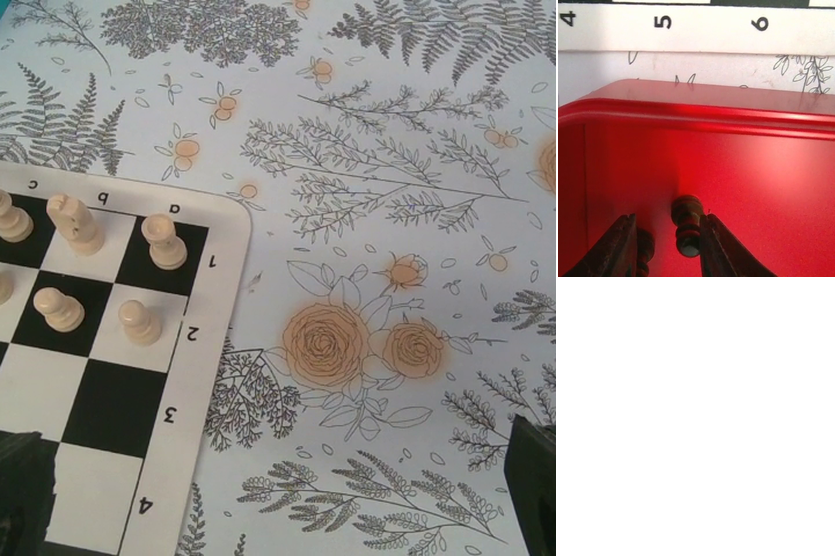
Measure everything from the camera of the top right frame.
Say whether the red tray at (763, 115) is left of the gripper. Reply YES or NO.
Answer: NO.
